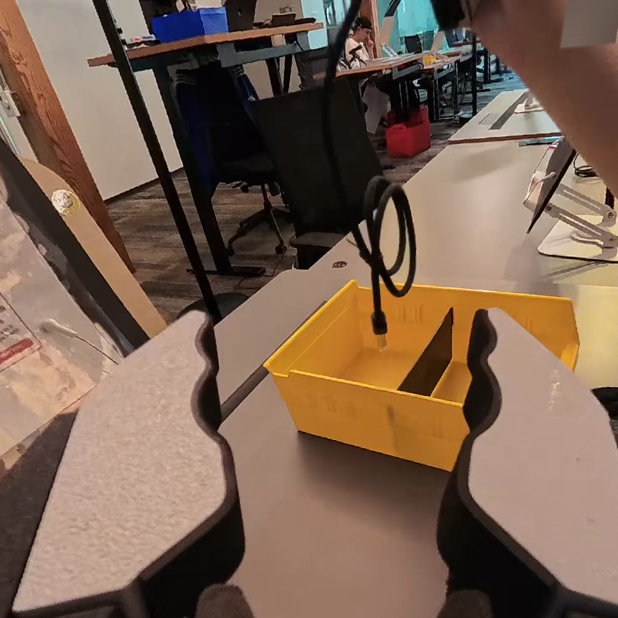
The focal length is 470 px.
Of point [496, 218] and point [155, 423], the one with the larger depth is point [496, 218].
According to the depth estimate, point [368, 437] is 0.48 meters from the camera.
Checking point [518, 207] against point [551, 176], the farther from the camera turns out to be point [518, 207].
